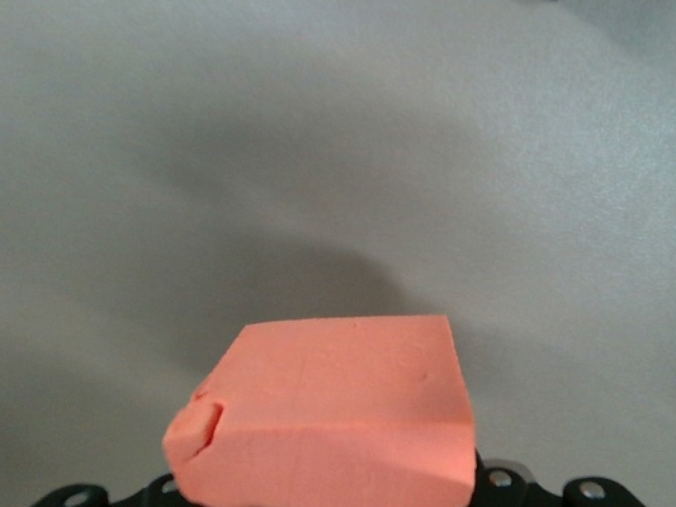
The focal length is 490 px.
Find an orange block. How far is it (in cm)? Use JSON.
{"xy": [325, 436], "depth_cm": 9.5}
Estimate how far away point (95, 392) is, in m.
0.24
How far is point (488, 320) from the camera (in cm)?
20.5
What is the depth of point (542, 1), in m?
0.18
